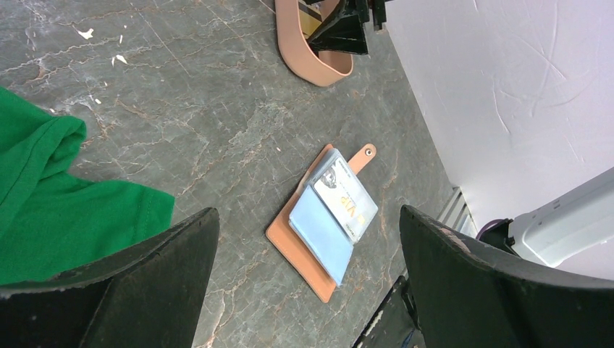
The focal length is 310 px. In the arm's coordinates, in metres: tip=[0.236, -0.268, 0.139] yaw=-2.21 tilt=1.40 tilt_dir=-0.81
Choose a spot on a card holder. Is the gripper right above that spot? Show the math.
Card holder: at (282, 235)
Where the gripper would land: (186, 255)
Error right in the picture ≈ 0.088 m
Error up in the picture ≈ 0.031 m
Picture right, in the arm's axes = (cos(yaw), sin(yaw)) = (cos(-2.21), sin(-2.21)) = (-0.597, -0.803)
Picture up, in the arm's axes = (-sin(yaw), cos(yaw)) = (0.803, -0.597)
Move = error right × picture right + error up × picture up = 0.088 × (-0.597, -0.803) + 0.031 × (0.803, -0.597) = (-0.028, -0.089) m
New position = tip + move = (0.236, -0.268) + (-0.028, -0.089) = (0.208, -0.357) m
Length of the move = √((-0.028)² + (-0.089)²) = 0.093 m
Lined up (within 0.02 m)? 0.093 ≥ 0.02, so no
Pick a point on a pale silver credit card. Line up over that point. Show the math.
Pale silver credit card: at (342, 192)
Where the gripper would land: (186, 255)
Error right in the picture ≈ 0.158 m
Error up in the picture ≈ 0.090 m
Picture right, in the arm's axes = (cos(yaw), sin(yaw)) = (cos(-2.21), sin(-2.21)) = (-0.597, -0.803)
Picture up, in the arm's axes = (-sin(yaw), cos(yaw)) = (0.803, -0.597)
Move = error right × picture right + error up × picture up = 0.158 × (-0.597, -0.803) + 0.090 × (0.803, -0.597) = (-0.022, -0.181) m
New position = tip + move = (0.236, -0.268) + (-0.022, -0.181) = (0.214, -0.449) m
Length of the move = √((-0.022)² + (-0.181)²) = 0.182 m
Lined up to begin with (within 0.02 m)? 0.182 ≥ 0.02, so no
